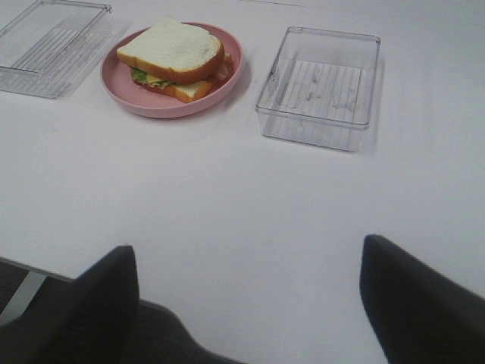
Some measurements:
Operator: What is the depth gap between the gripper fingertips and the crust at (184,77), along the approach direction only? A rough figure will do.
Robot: Roughly 0.40 m ahead of the tips.
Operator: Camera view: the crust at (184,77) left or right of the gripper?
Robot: Left for the crust at (184,77).
